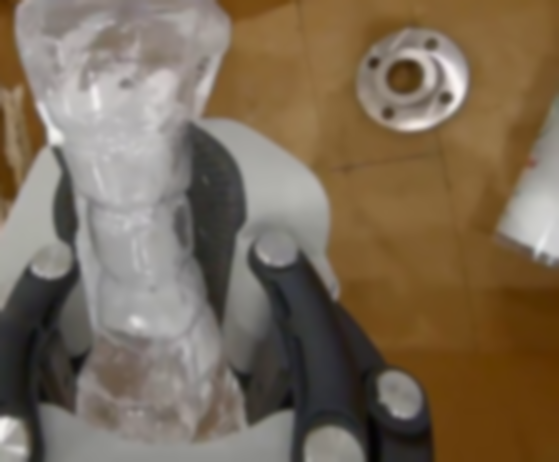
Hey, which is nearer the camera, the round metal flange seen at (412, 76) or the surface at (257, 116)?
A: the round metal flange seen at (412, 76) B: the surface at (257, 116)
A
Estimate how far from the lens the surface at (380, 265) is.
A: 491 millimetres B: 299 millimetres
B
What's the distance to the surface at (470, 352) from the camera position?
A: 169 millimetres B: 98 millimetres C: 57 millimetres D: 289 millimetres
D
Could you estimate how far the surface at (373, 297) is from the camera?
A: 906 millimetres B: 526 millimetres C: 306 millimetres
C
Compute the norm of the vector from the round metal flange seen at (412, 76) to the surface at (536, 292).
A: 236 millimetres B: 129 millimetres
B
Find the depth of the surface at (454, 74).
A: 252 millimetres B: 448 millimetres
A
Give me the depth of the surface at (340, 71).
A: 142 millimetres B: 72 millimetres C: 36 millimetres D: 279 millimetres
D
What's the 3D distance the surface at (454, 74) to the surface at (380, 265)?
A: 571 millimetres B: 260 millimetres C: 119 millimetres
C
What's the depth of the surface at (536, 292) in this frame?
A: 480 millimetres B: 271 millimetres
B
